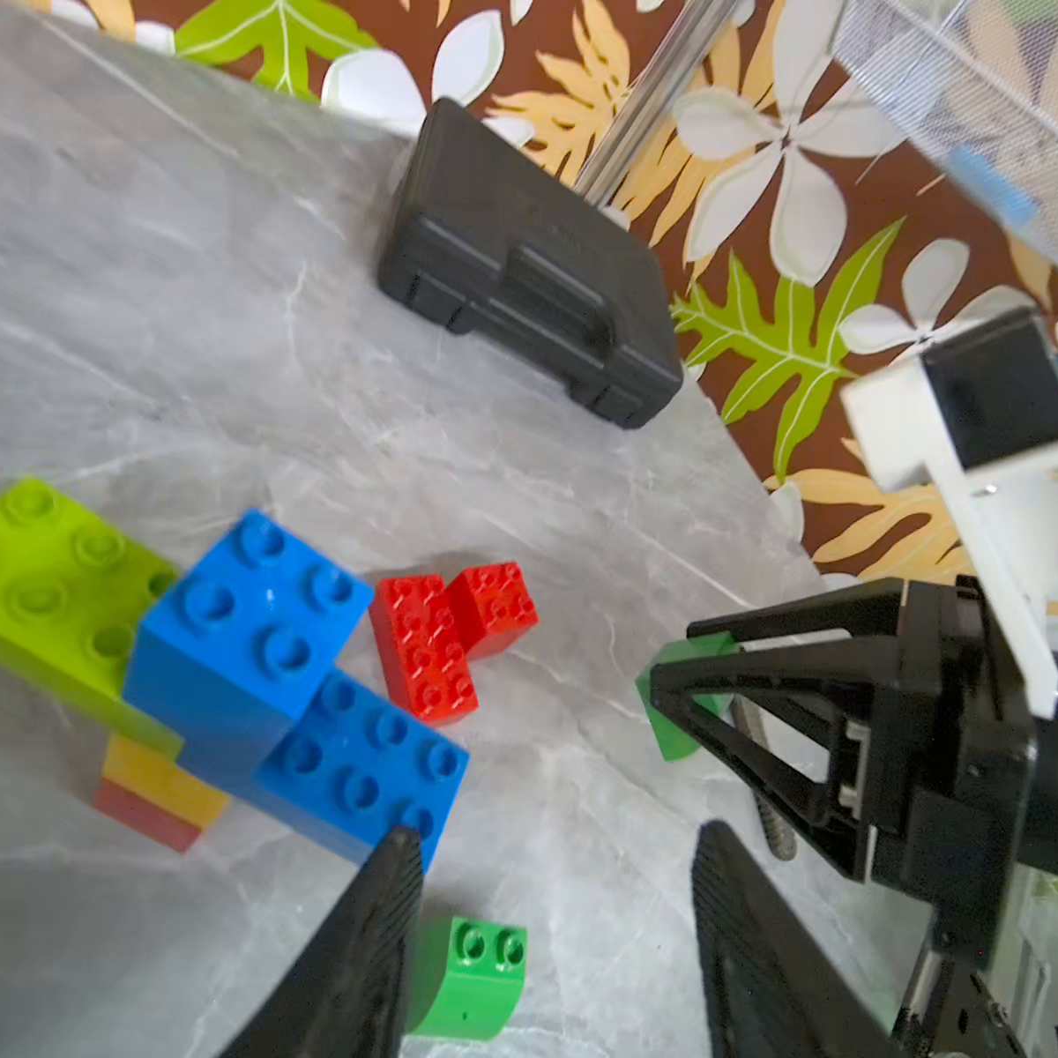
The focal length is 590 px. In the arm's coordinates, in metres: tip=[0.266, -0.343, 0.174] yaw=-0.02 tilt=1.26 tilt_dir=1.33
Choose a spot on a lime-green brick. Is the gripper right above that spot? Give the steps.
Lime-green brick: at (34, 585)
Going straight down, the gripper lands at: (276, 975)
Offset right in the image ≈ -0.093 m
Offset up in the image ≈ 0.050 m
Image right, in the arm's axes = (cos(yaw), sin(yaw)) = (cos(-0.02), sin(-0.02)) = (1.000, -0.020)
Image up, in the arm's axes = (-sin(yaw), cos(yaw)) = (0.020, 1.000)
Move = offset right * image right + offset up * image up = -0.093 * (1.000, -0.020) + 0.050 * (0.020, 1.000) = (-0.092, 0.052) m
New position = tip + move = (0.266, -0.343) + (-0.092, 0.052) = (0.174, -0.291) m
Distance to move = sqrt((-0.092)^2 + 0.052^2) = 0.106 m
Lined up (within 0.02 m)? 0.106 >= 0.02, so no
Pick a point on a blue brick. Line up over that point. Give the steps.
Blue brick: at (246, 633)
Going straight down, the gripper lands at: (276, 975)
Offset right in the image ≈ -0.053 m
Offset up in the image ≈ 0.034 m
Image right, in the arm's axes = (cos(yaw), sin(yaw)) = (cos(-0.02), sin(-0.02)) = (1.000, -0.020)
Image up, in the arm's axes = (-sin(yaw), cos(yaw)) = (0.020, 1.000)
Move = offset right * image right + offset up * image up = -0.053 * (1.000, -0.020) + 0.034 * (0.020, 1.000) = (-0.052, 0.035) m
New position = tip + move = (0.266, -0.343) + (-0.052, 0.035) = (0.214, -0.308) m
Distance to move = sqrt((-0.052)^2 + 0.035^2) = 0.063 m
Lined up before the move (within 0.02 m)? 0.063 >= 0.02, so no
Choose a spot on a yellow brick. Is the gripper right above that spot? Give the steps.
Yellow brick: at (187, 806)
Going straight down, the gripper lands at: (276, 975)
Offset right in the image ≈ -0.046 m
Offset up in the image ≈ 0.030 m
Image right, in the arm's axes = (cos(yaw), sin(yaw)) = (cos(-0.02), sin(-0.02)) = (1.000, -0.020)
Image up, in the arm's axes = (-sin(yaw), cos(yaw)) = (0.020, 1.000)
Move = offset right * image right + offset up * image up = -0.046 * (1.000, -0.020) + 0.030 * (0.020, 1.000) = (-0.045, 0.031) m
New position = tip + move = (0.266, -0.343) + (-0.045, 0.031) = (0.221, -0.312) m
Distance to move = sqrt((-0.045)^2 + 0.031^2) = 0.055 m
Lined up (within 0.02 m)? 0.055 >= 0.02, so no
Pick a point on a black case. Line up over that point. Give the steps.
Black case: at (504, 258)
Going straight down, the gripper lands at: (276, 975)
Offset right in the image ≈ 0.017 m
Offset up in the image ≈ 0.354 m
Image right, in the arm's axes = (cos(yaw), sin(yaw)) = (cos(-0.02), sin(-0.02)) = (1.000, -0.020)
Image up, in the arm's axes = (-sin(yaw), cos(yaw)) = (0.020, 1.000)
Move = offset right * image right + offset up * image up = 0.017 * (1.000, -0.020) + 0.354 * (0.020, 1.000) = (0.024, 0.354) m
New position = tip + move = (0.266, -0.343) + (0.024, 0.354) = (0.290, 0.011) m
Distance to move = sqrt(0.024^2 + 0.354^2) = 0.355 m
Lined up before the move (within 0.02 m)? 0.355 >= 0.02, so no
